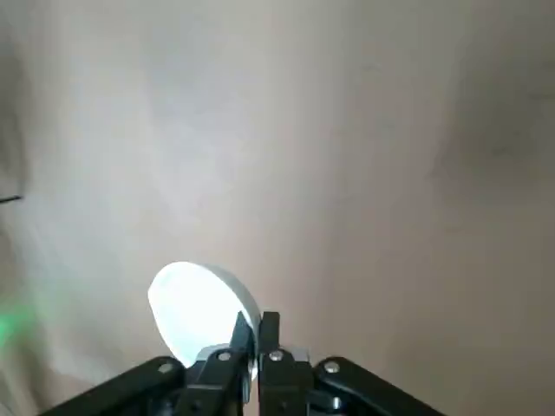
<question>From where this photo was taken, how far away is the crucible @ (202,310)?
[a] 61.1 cm [b] 18.8 cm [c] 27.8 cm [d] 41.3 cm</question>
<answer>b</answer>
<question>Between pixel (528,87) and the crucible @ (202,310), what's the distance?
[a] 60.1 cm [b] 40.1 cm [c] 26.7 cm</question>
<answer>c</answer>
<question>the depth at pixel (272,37)?
[a] 17.1 cm [b] 27.6 cm</question>
<answer>b</answer>
<question>Checking: how far is pixel (190,217) from my camera right now?
[a] 61.3 cm [b] 38.6 cm</question>
<answer>b</answer>
<question>Pixel (349,16) is how far from the camera?
[a] 25.3 cm [b] 43.3 cm</question>
<answer>a</answer>
<question>the camera and pixel (246,261) more than 16 cm apart?
[a] No [b] Yes</question>
<answer>b</answer>
